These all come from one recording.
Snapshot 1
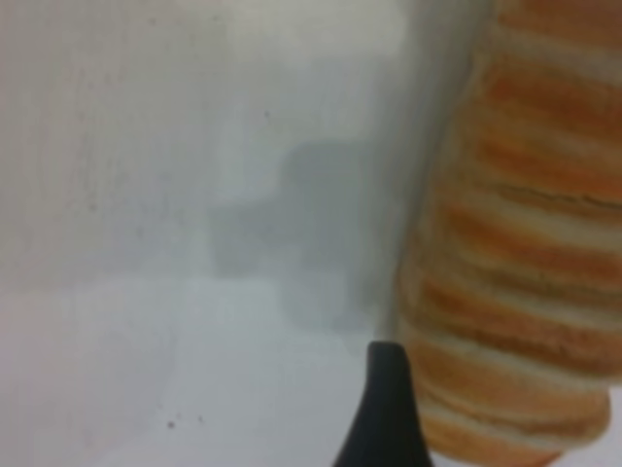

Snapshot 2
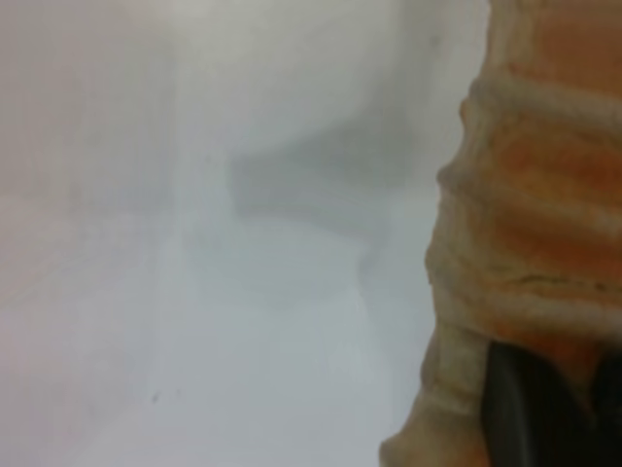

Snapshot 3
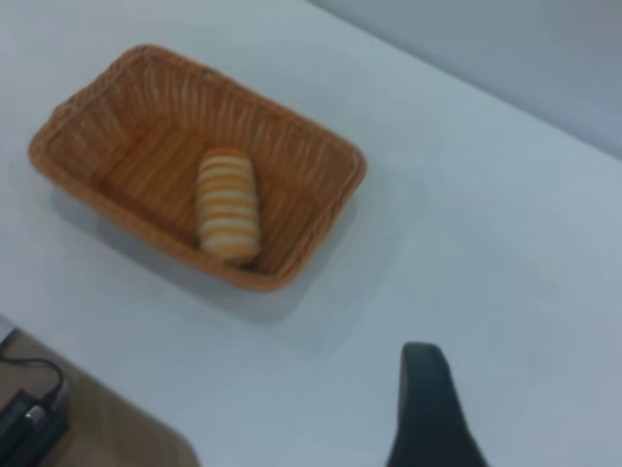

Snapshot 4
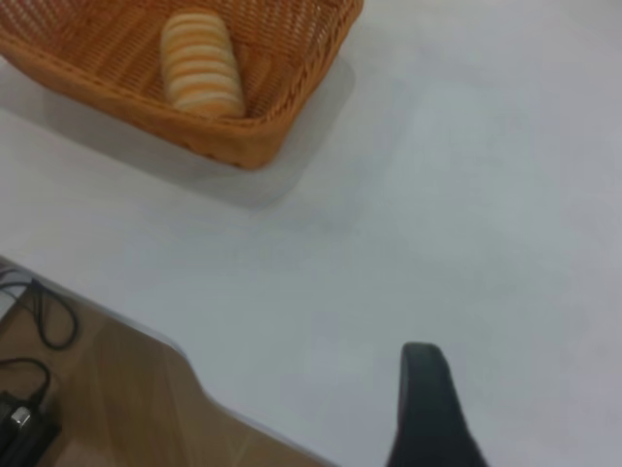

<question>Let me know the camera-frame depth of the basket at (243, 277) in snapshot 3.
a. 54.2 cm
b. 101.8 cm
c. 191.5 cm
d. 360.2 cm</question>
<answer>a</answer>
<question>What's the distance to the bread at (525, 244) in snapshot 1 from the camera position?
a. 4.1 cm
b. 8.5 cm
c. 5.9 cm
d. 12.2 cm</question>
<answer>d</answer>
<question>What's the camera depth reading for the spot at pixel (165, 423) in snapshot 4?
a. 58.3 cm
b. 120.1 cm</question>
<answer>b</answer>
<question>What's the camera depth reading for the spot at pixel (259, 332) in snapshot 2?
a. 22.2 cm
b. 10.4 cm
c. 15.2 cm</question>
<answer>a</answer>
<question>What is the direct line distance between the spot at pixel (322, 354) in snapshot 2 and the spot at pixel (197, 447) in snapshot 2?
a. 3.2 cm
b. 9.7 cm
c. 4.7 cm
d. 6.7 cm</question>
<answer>d</answer>
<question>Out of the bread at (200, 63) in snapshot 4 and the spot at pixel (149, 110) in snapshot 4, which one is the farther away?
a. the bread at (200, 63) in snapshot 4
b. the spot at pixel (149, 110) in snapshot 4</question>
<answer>a</answer>
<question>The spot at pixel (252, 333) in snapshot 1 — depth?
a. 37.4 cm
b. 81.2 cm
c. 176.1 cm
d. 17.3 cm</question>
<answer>d</answer>
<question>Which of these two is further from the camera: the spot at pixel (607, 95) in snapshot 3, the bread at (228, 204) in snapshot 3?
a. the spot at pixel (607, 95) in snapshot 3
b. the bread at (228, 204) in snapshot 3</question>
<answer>a</answer>
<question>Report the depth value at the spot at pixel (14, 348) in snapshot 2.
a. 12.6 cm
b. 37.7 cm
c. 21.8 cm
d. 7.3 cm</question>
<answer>c</answer>
